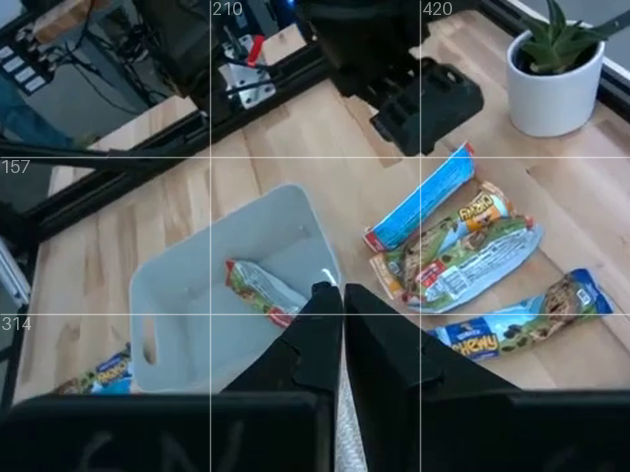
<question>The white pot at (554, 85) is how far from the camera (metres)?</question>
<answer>About 0.361 m</answer>
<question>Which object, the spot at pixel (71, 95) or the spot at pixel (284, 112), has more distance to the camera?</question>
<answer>The spot at pixel (71, 95)</answer>
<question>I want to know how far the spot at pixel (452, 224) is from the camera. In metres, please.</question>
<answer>About 0.372 m</answer>
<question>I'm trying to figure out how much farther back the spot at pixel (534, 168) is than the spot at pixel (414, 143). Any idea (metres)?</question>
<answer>About 0.148 m</answer>
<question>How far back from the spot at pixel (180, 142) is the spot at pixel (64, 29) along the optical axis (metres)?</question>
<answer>About 0.734 m</answer>
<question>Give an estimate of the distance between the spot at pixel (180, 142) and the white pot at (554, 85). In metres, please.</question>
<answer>About 0.475 m</answer>
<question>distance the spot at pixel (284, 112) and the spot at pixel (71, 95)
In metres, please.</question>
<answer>About 1.490 m</answer>
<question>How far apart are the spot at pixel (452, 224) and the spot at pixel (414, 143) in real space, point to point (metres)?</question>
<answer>About 0.141 m</answer>
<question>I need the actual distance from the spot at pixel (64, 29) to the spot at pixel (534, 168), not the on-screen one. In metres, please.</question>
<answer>About 1.518 m</answer>
